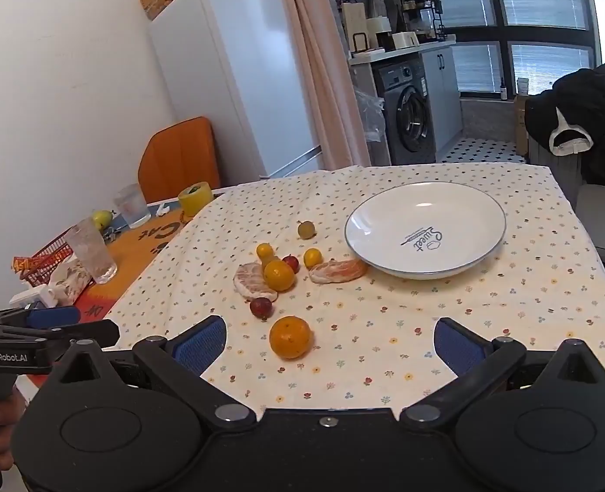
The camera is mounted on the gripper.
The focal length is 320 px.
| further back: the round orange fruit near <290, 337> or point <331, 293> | point <331, 293> |
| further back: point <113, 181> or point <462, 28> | point <462, 28> |
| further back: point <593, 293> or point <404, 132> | point <404, 132> |
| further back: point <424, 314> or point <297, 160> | point <297, 160> |
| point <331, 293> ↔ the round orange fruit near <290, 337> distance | 9.4 centimetres |
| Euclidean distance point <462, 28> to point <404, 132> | 135.0 centimetres |
